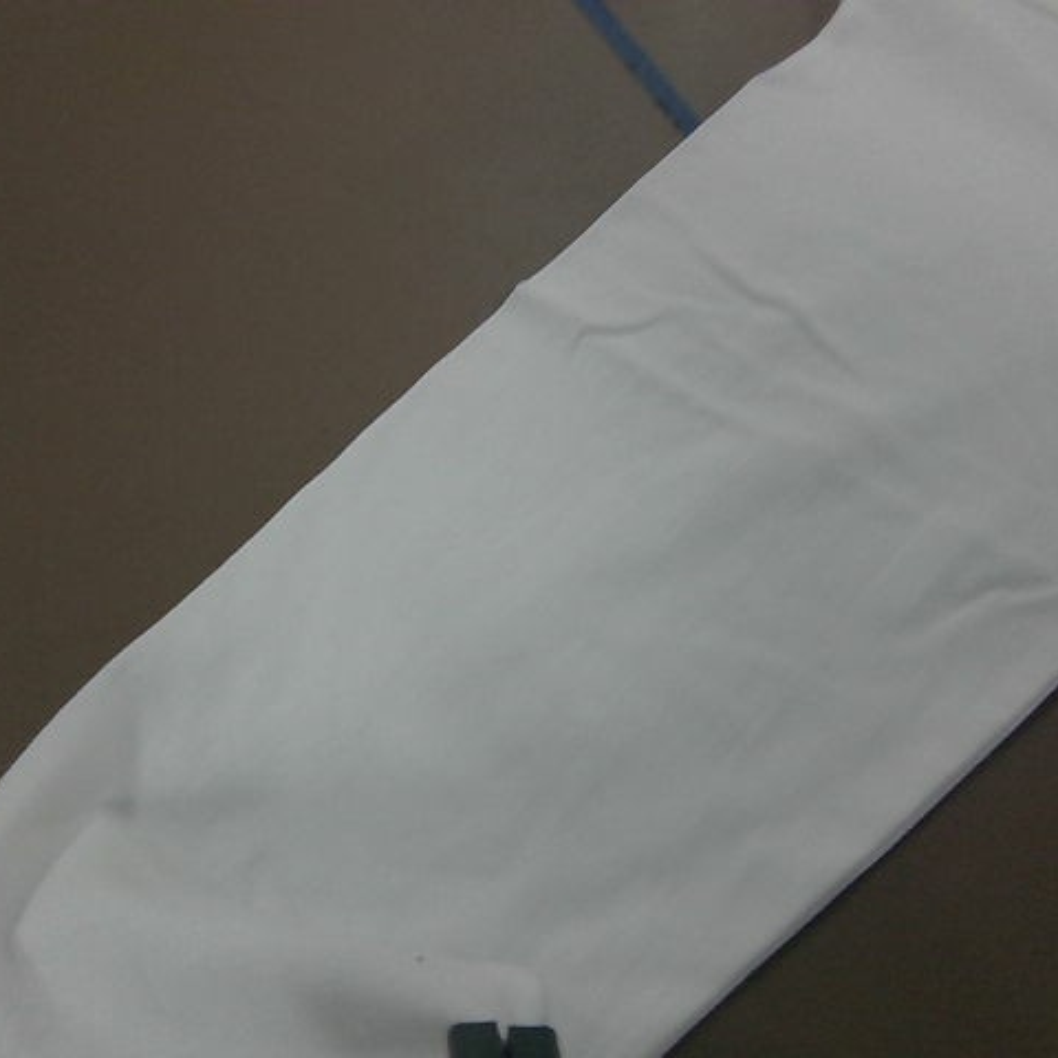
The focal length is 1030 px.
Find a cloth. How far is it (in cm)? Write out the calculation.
Location: (710, 560)
Edge pixels: (404, 395), (849, 878)
Size in the image = sqrt((849 - 404)**2 + (878 - 395)**2) = 657 px
Real size ~ 16.9 cm
Depth = focal length * real size / size in the image = 1030 * 16.9 / 657 = 26.5 cm
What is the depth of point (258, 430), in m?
0.289
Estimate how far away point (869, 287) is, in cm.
32.3
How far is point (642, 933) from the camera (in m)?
0.226
